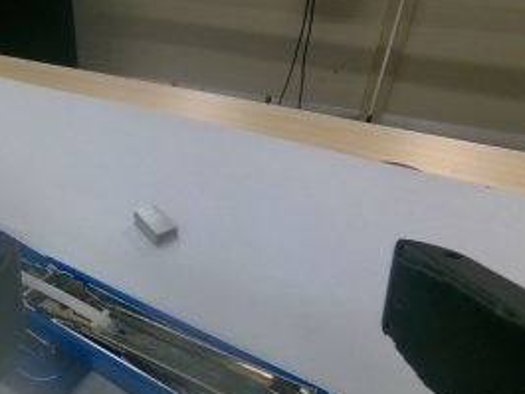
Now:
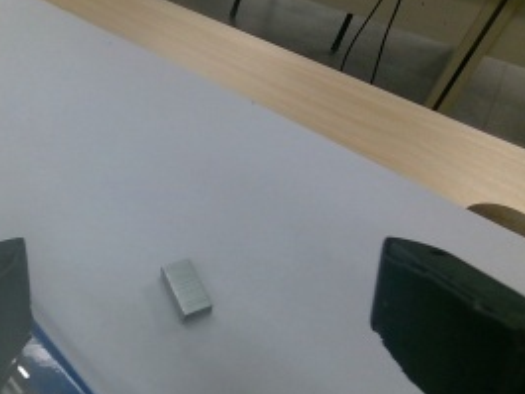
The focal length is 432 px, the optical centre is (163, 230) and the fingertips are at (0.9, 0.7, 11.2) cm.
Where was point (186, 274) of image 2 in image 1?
[155, 213]
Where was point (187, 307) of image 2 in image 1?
[157, 229]
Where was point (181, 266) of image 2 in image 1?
[150, 209]
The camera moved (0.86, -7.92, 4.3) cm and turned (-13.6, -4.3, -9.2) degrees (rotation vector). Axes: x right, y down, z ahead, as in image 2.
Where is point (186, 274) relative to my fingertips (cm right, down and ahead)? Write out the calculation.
Match in image 1: (155, 213)
Lens distortion: small
Corrected for the turn = (155, 213) rotated by (13.6, 4.3, 9.2) degrees = (199, 109)
Parallax in y = 109 - 274 = -165 px
Pixels from centre = 109 - 230 = -121 px
Depth = (focal length * move down - pixels from centre * move ahead) / parallax = (432 * (-7.92) - (-121) * 4.3) / (-165) = (-3421.44 - (-520.3)) / (-165) = -2901.14 / (-165) = 17.6 cm
Right of the camera = (x - centre x) * depth / focal length = (186 - 163) * 17.6 / 432 = 0.9 cm
Down from the camera = (y - centre y) * depth / focal length = (274 - 230) * 17.6 / 432 = 1.8 cm
Offset = (right, down, depth) - fingertips = (0.9, 1.8, 17.6) - (0.9, 0.7, 11.2) = (0.0, 1.1, 6.4) cm
Would the fingertips close on that exact spot? no
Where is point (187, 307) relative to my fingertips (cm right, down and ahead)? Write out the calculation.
Match in image 1: (157, 229)
Lens distortion: small
Corrected for the turn = (157, 229) rotated by (13.6, 4.3, 9.2) degrees = (198, 126)
Parallax in y = 126 - 307 = -181 px
Pixels from centre = 126 - 230 = -104 px
Depth = (focal length * move down - pixels from centre * move ahead) / parallax = (432 * (-7.92) - (-104) * 4.3) / (-181) = (-3421.44 - (-447.2)) / (-181) = -2974.24 / (-181) = 16.4 cm
Right of the camera = (x - centre x) * depth / focal length = (187 - 163) * 16.4 / 432 = 0.9 cm
Down from the camera = (y - centre y) * depth / focal length = (307 - 230) * 16.4 / 432 = 2.9 cm
Offset = (right, down, depth) - fingertips = (0.9, 2.9, 16.4) - (0.9, 0.7, 11.2) = (0.0, 2.2, 5.2) cm
Would the fingertips close on that exact spot? no
